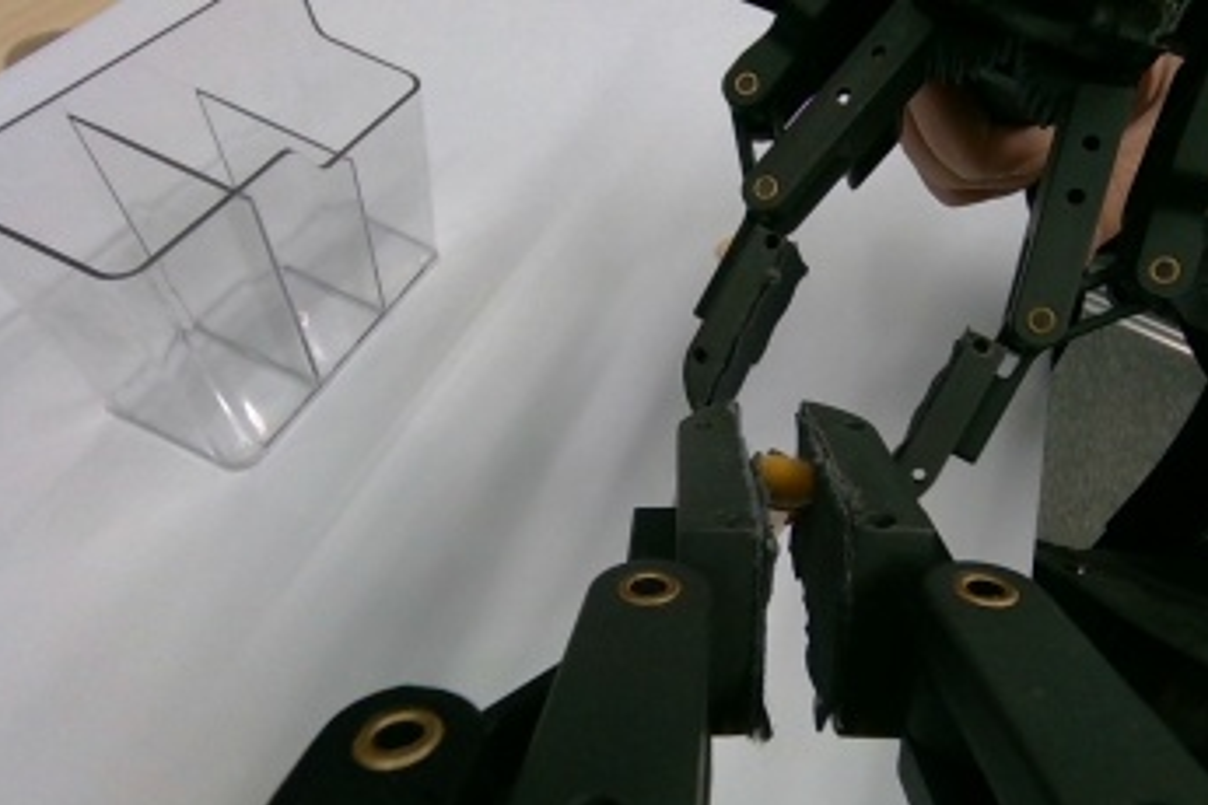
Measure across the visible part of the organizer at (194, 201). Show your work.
Real size ≈ 13.7 cm
Edges: (64, 344), (386, 64)
Apparent size = √((386 − 64)² + (344 − 64)²) = 427 px
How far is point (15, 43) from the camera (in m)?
0.368
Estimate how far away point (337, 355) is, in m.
0.293
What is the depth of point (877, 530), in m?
0.078
